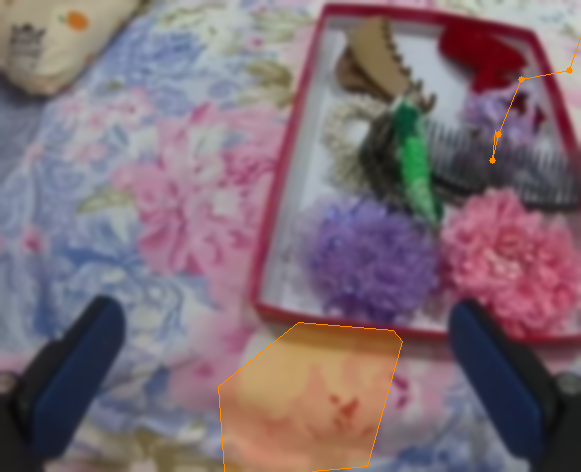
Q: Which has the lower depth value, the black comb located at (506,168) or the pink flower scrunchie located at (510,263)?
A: The pink flower scrunchie.
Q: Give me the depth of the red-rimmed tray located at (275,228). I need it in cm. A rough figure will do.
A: 23 cm.
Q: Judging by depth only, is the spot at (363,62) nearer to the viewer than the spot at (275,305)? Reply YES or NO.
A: NO.
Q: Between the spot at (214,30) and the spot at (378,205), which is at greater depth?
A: The spot at (214,30).
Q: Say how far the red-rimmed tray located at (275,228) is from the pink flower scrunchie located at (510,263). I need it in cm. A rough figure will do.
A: 14 cm.
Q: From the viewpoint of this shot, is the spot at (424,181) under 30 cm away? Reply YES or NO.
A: YES.
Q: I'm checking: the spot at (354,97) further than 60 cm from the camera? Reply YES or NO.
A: NO.
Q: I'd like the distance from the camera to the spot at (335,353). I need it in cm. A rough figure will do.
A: 21 cm.
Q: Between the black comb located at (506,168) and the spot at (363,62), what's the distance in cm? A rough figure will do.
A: 13 cm.
